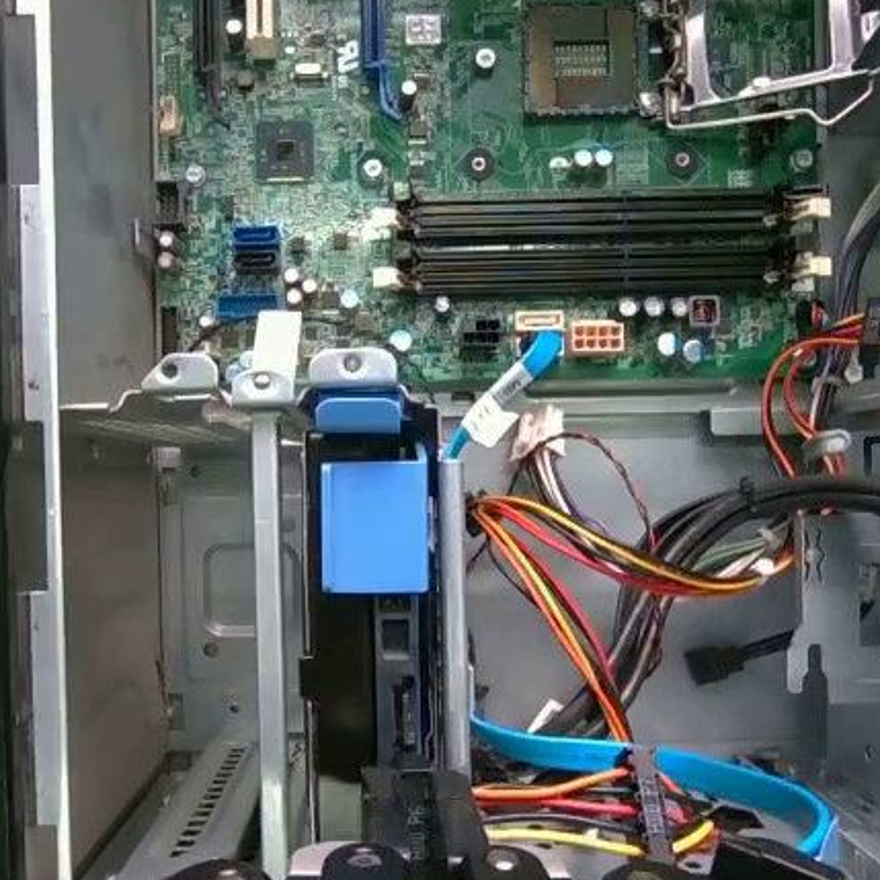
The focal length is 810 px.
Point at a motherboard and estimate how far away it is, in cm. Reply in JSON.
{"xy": [435, 171], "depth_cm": 30.0}
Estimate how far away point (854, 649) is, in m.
0.257
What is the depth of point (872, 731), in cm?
27.3
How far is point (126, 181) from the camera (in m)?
0.277
